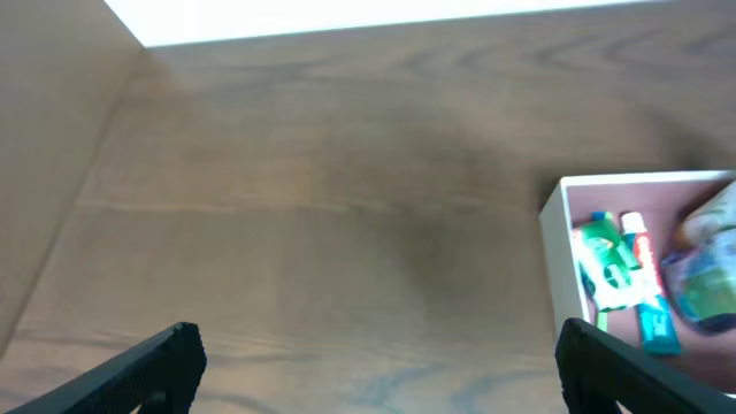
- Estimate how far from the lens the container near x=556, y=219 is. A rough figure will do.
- 0.39 metres.
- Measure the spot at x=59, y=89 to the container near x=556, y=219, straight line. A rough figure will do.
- 0.70 metres.
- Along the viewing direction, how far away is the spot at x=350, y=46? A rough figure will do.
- 0.61 metres.
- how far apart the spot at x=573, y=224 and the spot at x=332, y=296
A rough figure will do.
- 0.29 metres.
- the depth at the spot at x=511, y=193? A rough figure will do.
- 0.46 metres.
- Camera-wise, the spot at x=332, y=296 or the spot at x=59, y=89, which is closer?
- The spot at x=332, y=296.
